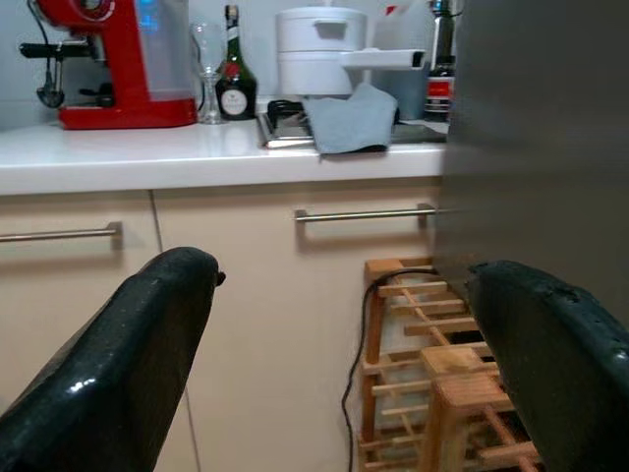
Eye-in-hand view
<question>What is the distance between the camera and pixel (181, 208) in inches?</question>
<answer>18.8 inches.</answer>
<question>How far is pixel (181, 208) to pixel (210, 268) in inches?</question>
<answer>15.9 inches.</answer>
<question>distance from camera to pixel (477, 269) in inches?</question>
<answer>4.0 inches.</answer>
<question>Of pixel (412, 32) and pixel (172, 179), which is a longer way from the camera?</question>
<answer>Pixel (412, 32).</answer>
